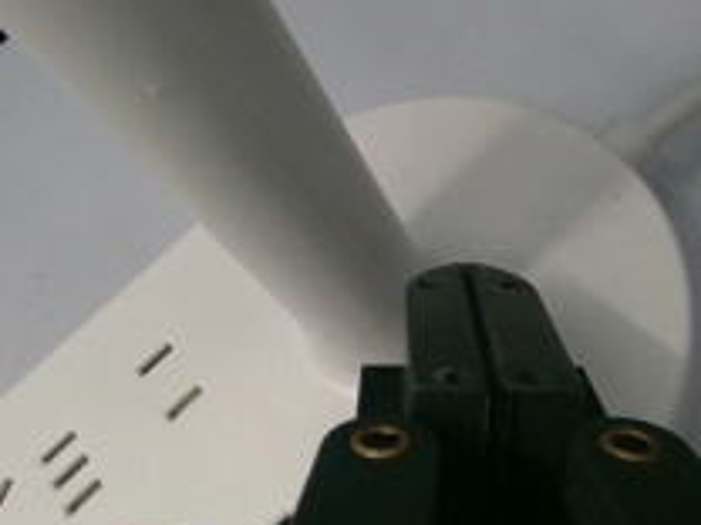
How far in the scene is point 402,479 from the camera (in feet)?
0.20

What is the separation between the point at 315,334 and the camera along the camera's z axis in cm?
10.4

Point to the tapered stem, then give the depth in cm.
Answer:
(183, 82), 7.1 cm

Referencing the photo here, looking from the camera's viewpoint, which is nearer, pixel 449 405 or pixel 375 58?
pixel 449 405

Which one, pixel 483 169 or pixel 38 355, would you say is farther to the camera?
pixel 38 355

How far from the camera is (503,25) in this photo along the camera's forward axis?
202 millimetres

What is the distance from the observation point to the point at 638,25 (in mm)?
183

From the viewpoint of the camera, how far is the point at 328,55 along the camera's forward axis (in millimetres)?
222

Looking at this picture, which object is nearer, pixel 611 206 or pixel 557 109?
pixel 611 206

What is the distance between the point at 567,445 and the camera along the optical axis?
0.07 metres

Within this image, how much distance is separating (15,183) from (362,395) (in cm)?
20.0

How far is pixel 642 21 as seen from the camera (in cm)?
18.4

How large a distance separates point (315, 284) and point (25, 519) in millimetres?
79

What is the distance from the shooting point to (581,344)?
115 mm

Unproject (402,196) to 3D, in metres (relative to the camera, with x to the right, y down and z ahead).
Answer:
(0.011, -0.013, 0.143)

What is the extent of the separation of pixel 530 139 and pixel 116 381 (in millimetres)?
94

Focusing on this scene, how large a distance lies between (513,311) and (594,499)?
30 millimetres

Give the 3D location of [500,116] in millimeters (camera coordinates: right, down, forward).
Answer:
(30, -29, 145)
